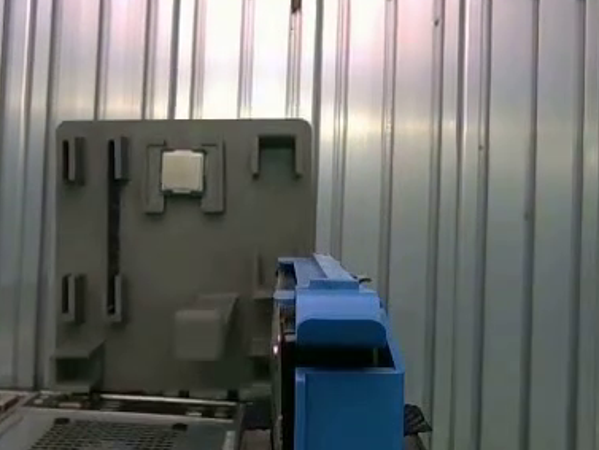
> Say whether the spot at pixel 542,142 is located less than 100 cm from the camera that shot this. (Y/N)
Y
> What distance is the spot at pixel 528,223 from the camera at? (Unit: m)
0.528 m
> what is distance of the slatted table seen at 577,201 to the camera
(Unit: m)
0.530 m
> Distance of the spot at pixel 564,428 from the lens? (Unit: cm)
53.1 cm
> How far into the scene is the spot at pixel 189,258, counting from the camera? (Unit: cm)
51.1 cm
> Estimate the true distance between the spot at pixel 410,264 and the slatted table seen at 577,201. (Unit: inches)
5.9 in
